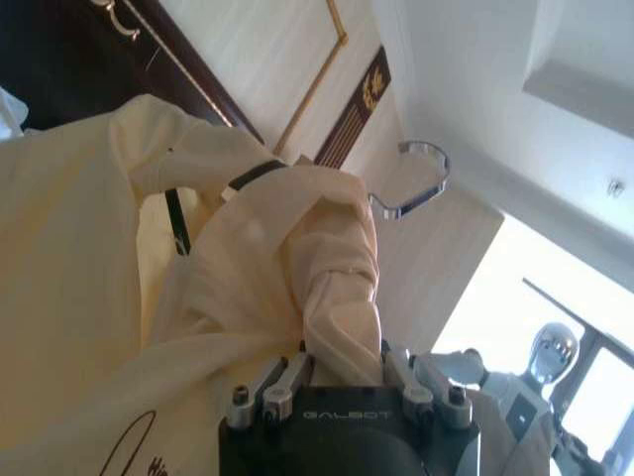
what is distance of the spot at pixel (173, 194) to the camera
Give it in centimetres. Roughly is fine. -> 25 cm
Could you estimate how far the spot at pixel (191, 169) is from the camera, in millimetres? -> 241 mm
